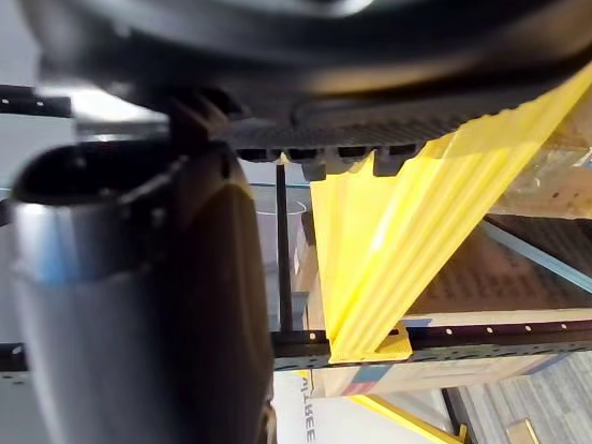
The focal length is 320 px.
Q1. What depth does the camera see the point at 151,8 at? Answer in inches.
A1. ~1.6 inches

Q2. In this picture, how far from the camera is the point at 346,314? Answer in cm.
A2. ~28.6 centimetres

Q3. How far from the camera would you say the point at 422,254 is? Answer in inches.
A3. ~7.0 inches

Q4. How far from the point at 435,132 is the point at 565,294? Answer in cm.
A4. ~63.9 centimetres

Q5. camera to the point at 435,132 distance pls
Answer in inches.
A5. ~2.8 inches

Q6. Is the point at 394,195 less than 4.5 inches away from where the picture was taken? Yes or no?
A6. no

